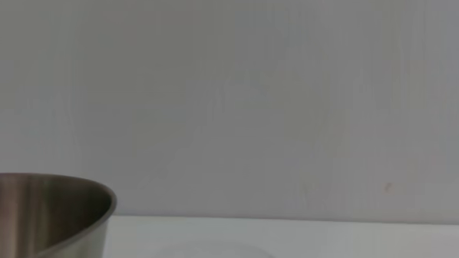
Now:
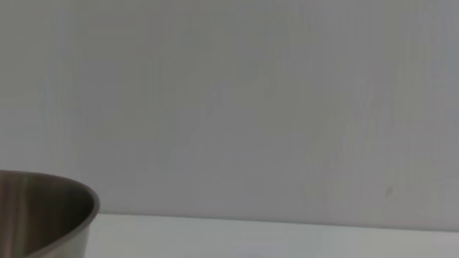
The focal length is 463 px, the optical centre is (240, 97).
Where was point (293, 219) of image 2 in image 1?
[297, 215]
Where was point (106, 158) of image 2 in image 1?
[115, 161]
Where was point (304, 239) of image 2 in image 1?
[308, 233]
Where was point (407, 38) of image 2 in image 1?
[400, 37]
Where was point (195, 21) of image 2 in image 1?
[197, 28]
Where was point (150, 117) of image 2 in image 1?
[156, 121]
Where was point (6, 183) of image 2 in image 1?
[28, 184]
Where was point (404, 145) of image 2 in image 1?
[401, 140]
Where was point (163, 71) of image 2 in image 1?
[168, 76]
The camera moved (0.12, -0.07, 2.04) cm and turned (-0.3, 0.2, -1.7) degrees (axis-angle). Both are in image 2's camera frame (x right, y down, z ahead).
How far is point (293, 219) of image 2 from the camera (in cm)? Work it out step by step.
Same point in image 1: (297, 215)
Lens distortion: small
With the camera's turn undone = (297, 215) rotated by (0.3, -0.2, 1.7) degrees = (292, 214)
Disparity in y = 214 − 219 = -5 px, too small to triangulate
Depth ≈ 48.8 cm
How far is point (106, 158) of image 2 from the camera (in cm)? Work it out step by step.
Same point in image 1: (115, 161)
Lens distortion: small
With the camera's turn undone = (115, 161) rotated by (0.3, -0.2, 1.7) degrees = (112, 155)
Disparity in x = 112 − 106 = 6 px, too small to triangulate
Depth ≈ 49.9 cm
